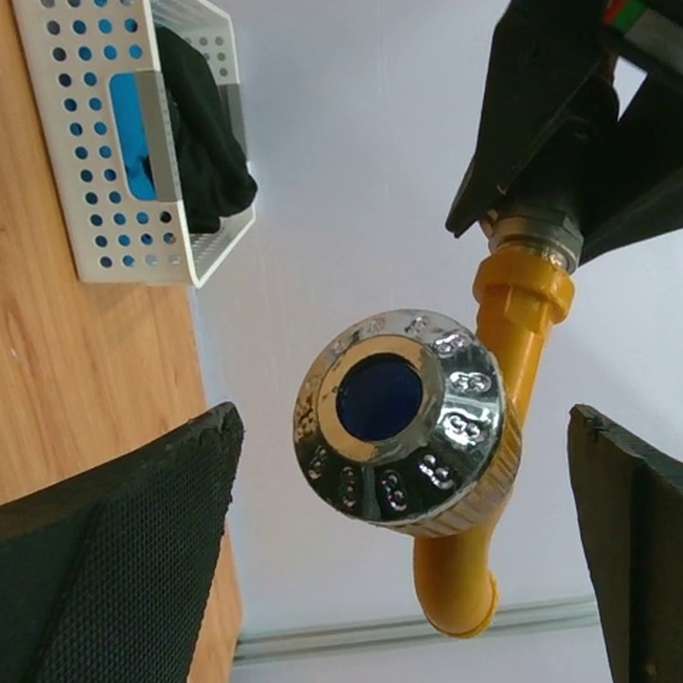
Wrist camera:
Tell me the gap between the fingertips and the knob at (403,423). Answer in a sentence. From the end effector fingertips to the knob at (403,423) it is 0.052 metres.
